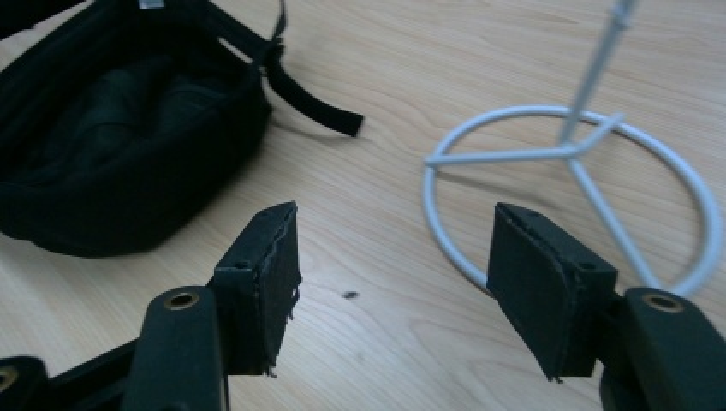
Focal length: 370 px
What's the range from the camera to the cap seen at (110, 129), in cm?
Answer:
22.3 cm.
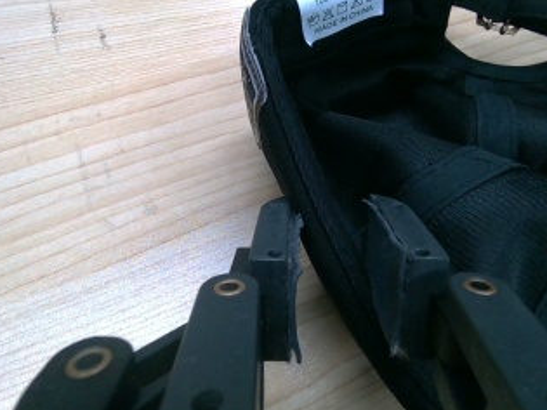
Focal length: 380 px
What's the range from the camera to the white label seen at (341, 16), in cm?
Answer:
13.3 cm.
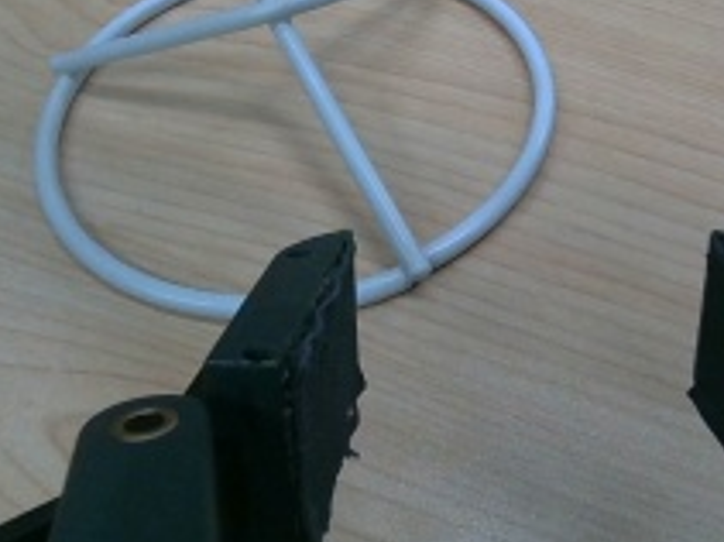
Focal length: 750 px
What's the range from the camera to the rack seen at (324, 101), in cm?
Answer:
17.6 cm.
